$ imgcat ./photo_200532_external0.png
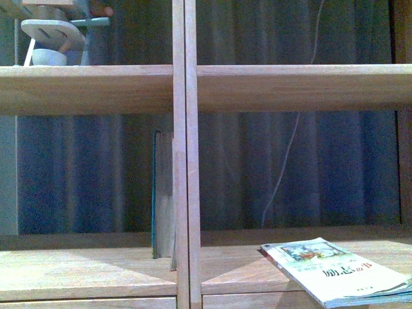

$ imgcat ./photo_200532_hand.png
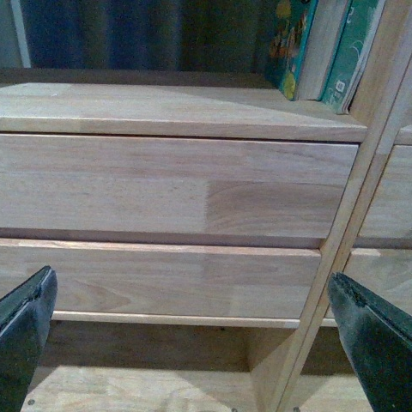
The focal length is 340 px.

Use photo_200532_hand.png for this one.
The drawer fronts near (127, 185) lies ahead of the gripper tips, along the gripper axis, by 302 mm.
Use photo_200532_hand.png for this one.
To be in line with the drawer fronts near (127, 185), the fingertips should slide 50 mm to the left.
